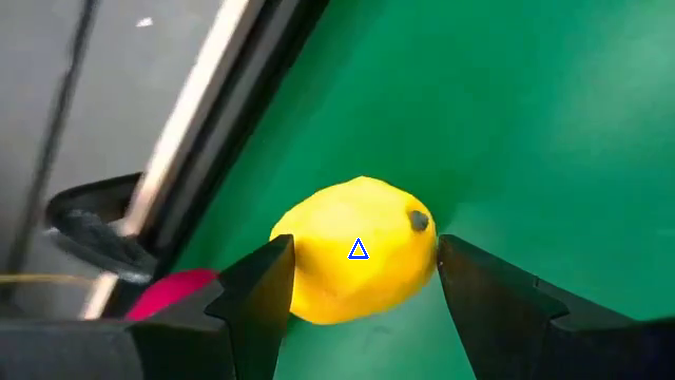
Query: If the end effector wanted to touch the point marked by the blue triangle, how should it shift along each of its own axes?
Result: 0.4 centimeters left, 0.4 centimeters up and 0.5 centimeters back in the gripper frame.
